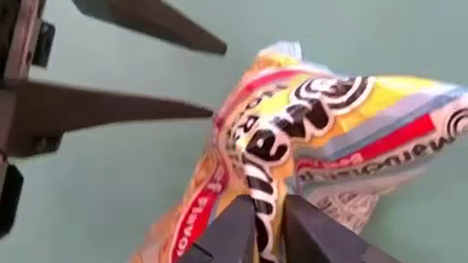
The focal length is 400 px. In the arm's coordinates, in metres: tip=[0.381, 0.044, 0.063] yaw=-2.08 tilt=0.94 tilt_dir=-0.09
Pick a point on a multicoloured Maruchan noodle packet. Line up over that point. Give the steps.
Multicoloured Maruchan noodle packet: pixel (325, 135)
Going straight down, the gripper lands at: (277, 220)
Error right in the image ≈ 0.017 m
Error up in the image ≈ 0.021 m
Image right, in the arm's axes = (cos(yaw), sin(yaw)) = (cos(-2.08), sin(-2.08)) = (-0.487, -0.873)
Image up, in the arm's axes = (-sin(yaw), cos(yaw)) = (0.873, -0.487)
Move = error right × image right + error up × image up = 0.017 × (-0.487, -0.873) + 0.021 × (0.873, -0.487) = (0.010, -0.025) m
New position = tip + move = (0.381, 0.044) + (0.010, -0.025) = (0.391, 0.019) m
Length of the move = √(0.010² + (-0.025)²) = 0.027 m
Lined up before the move (within 0.02 m)? 0.027 ≥ 0.02, so no
